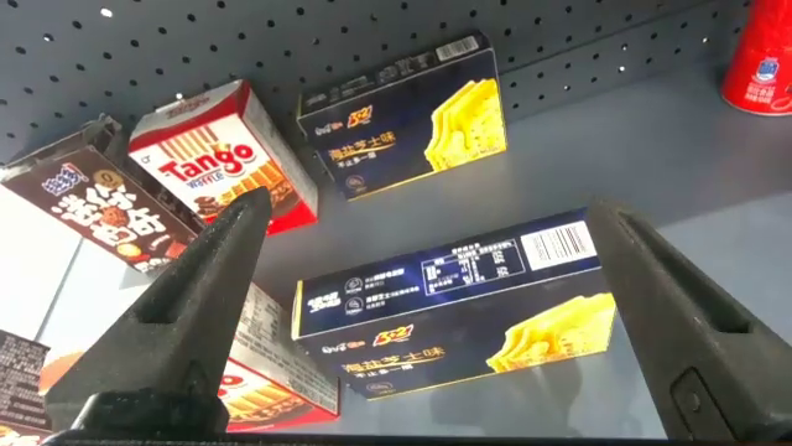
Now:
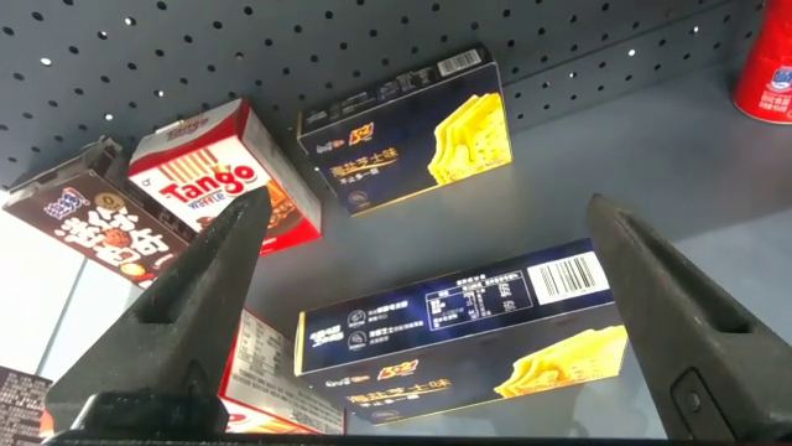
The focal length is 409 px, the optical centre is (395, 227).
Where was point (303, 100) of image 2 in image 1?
[303, 83]
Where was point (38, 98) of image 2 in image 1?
[39, 73]
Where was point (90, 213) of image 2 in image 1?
[89, 190]
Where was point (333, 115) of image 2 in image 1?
[332, 98]
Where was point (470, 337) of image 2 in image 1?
[465, 301]
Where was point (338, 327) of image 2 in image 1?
[335, 294]
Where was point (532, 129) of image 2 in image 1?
[528, 119]
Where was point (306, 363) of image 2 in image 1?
[303, 327]
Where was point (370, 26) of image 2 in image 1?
[371, 11]
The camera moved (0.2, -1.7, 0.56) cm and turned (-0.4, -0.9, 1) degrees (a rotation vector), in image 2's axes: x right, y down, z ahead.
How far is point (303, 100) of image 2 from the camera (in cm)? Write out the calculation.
Same point in image 1: (303, 83)
Lens distortion: small
Corrected for the turn = (303, 83) rotated by (0.4, 0.9, -1) degrees = (307, 82)
Shift in y = 82 - 100 = -18 px
Pixels from centre = 82 - 227 = -145 px
Depth = (focal length * move down - pixels from centre * move ahead) / shift = (409 * (-1.7) - (-145) * 0.56) / (-18) = (-695.3 - (-81.2)) / (-18) = -614.1 / (-18) = 34.1 cm
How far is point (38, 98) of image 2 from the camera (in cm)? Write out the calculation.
Same point in image 1: (39, 73)
Lens distortion: small
Corrected for the turn = (39, 73) rotated by (0.4, 0.9, -1) degrees = (47, 78)
Shift in y = 78 - 98 = -20 px
Pixels from centre = 78 - 227 = -149 px
Depth = (focal length * move down - pixels from centre * move ahead) / shift = (409 * (-1.7) - (-149) * 0.56) / (-20) = (-695.3 - (-83.44)) / (-20) = -611.86 / (-20) = 30.6 cm
